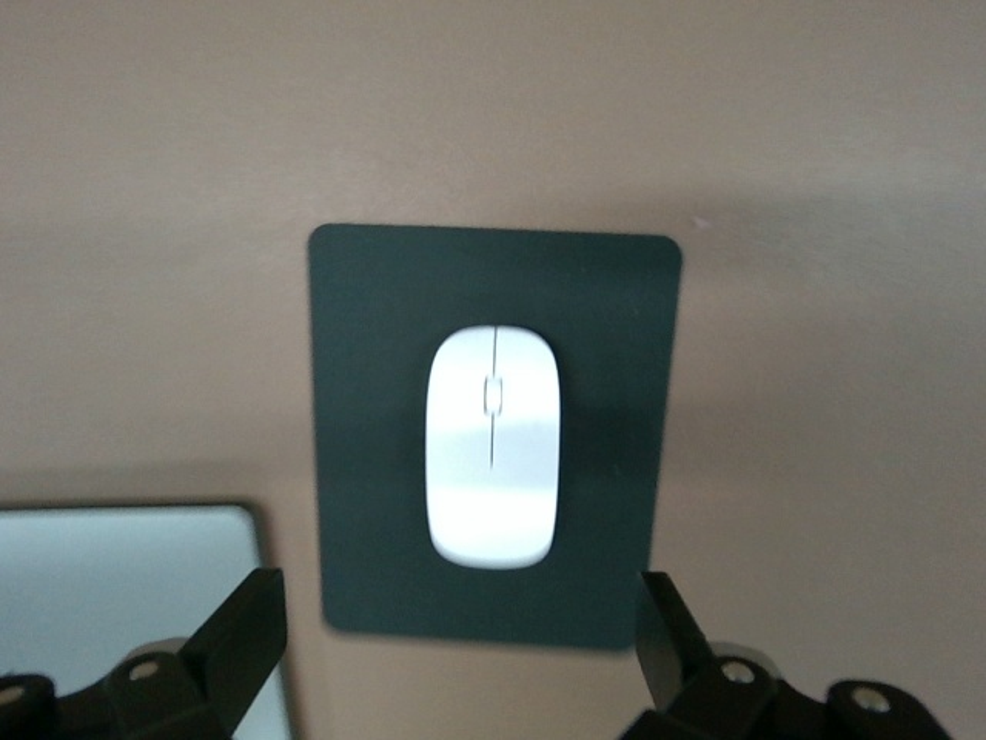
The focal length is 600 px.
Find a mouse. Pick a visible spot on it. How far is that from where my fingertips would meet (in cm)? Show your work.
Where the fingertips would meet: pixel (460, 602), depth ≈ 16.4 cm
Mouse: pixel (495, 396), depth ≈ 25.9 cm
Forward = object depth − fingertip depth = 25.9 − 16.4 = 9.5 cm
Right of the fingertips ≈ 0.9 cm
Down from the fingertips ≈ -5.3 cm
Total distance = √(forward² + right² + down²) = √(9.5² + 0.9² + (-5.3)²) = 10.9 cm
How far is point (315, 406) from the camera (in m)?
0.285
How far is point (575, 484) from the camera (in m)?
0.289
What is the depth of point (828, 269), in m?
0.261
